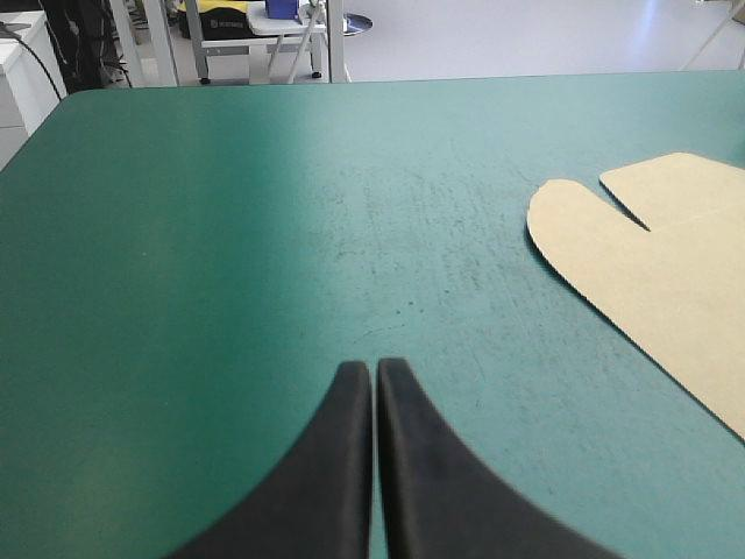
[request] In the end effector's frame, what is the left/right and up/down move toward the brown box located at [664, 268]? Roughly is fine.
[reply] Right by 23 centimetres, down by 10 centimetres
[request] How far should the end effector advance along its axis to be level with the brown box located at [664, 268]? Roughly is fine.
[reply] About 30 centimetres
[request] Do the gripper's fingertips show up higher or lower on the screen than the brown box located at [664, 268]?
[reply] Lower
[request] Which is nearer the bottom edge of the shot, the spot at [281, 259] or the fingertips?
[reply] The fingertips
